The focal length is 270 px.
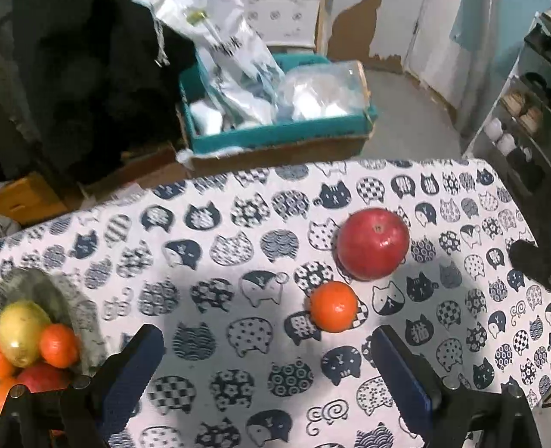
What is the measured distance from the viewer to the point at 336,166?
31.8cm

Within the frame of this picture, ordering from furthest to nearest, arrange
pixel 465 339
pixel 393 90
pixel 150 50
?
1. pixel 393 90
2. pixel 150 50
3. pixel 465 339

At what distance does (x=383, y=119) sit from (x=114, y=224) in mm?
1204

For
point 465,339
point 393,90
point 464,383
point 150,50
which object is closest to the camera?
point 464,383

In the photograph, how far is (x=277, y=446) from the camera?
0.540 ft

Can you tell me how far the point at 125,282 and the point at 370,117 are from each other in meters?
0.479

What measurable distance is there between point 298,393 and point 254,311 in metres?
0.087

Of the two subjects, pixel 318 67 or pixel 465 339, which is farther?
pixel 318 67

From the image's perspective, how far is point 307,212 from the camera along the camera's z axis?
0.294 metres

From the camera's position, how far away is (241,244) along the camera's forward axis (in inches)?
10.44

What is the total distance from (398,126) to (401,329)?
1.120m

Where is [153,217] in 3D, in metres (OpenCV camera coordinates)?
(-0.127, -0.009, 0.255)

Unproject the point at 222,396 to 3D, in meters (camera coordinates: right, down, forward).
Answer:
(-0.044, 0.144, 0.184)

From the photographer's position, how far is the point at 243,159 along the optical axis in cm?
44.3

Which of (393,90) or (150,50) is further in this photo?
(393,90)

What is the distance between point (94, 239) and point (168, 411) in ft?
0.671

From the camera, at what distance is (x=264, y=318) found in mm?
230

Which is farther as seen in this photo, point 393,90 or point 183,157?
point 393,90

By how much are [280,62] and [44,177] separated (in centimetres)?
70.2

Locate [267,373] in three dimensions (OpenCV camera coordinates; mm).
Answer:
(-6, 130, 205)

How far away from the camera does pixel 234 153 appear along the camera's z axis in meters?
0.415

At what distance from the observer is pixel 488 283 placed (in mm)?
269

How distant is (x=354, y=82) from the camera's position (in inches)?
16.17
